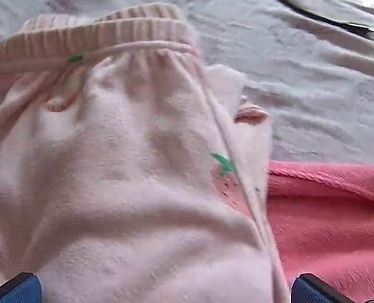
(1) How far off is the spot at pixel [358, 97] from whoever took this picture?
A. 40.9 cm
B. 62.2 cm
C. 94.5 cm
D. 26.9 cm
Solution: D.
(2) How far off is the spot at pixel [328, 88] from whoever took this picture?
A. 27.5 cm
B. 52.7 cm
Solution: A.
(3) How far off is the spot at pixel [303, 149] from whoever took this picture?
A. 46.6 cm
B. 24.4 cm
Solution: B.
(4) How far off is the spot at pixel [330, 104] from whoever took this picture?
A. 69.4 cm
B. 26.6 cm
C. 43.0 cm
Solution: B.
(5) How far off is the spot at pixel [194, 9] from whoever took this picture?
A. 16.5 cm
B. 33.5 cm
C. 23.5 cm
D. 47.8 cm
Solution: B.
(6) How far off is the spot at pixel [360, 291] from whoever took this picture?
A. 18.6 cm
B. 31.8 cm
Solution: A.
